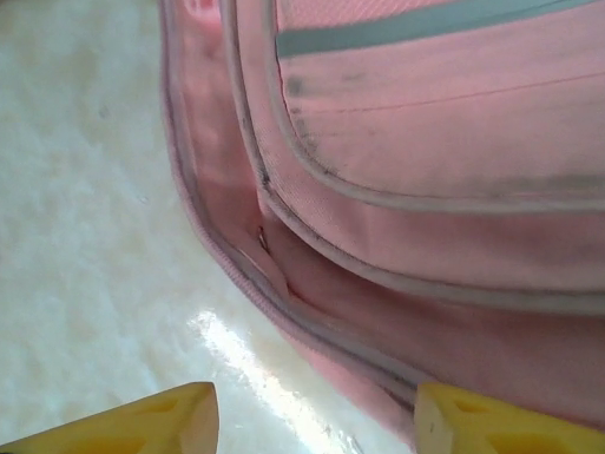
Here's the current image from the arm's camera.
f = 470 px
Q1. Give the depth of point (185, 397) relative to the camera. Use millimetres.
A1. about 82 mm

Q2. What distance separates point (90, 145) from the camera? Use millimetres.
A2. about 253 mm

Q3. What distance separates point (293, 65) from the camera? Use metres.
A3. about 0.147 m

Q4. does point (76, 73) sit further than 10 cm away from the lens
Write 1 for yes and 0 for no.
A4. 1

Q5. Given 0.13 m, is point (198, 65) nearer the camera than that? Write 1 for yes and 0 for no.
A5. 0

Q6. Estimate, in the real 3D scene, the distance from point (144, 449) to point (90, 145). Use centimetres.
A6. about 22.1 cm

